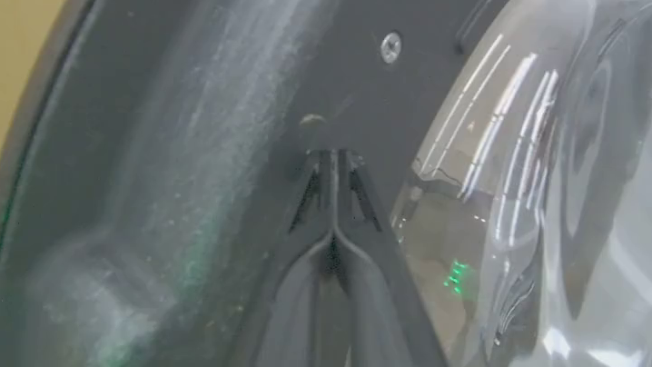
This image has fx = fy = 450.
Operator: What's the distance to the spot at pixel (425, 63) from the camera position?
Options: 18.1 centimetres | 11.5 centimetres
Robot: 11.5 centimetres
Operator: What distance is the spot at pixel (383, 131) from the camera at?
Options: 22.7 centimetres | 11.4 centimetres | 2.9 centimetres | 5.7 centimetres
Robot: 11.4 centimetres
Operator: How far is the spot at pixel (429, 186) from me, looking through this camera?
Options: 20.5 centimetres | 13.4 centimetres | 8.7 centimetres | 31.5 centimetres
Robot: 13.4 centimetres
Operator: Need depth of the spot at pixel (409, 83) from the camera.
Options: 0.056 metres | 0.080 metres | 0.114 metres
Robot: 0.114 metres
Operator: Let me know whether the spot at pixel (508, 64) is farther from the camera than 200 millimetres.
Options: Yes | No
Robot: No
